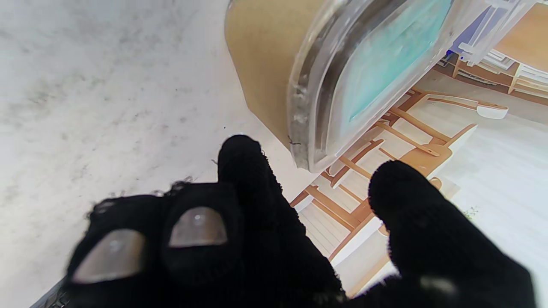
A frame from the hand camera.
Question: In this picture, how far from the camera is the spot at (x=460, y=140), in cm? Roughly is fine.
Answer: The depth is 45 cm.

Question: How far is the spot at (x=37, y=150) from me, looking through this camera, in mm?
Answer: 100 mm.

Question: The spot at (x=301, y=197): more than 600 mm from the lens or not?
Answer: Nope

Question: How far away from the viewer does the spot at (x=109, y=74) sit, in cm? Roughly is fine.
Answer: I'd estimate 10 cm.

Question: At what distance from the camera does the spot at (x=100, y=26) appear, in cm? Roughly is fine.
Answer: Roughly 9 cm.

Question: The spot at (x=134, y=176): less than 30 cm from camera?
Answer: Yep

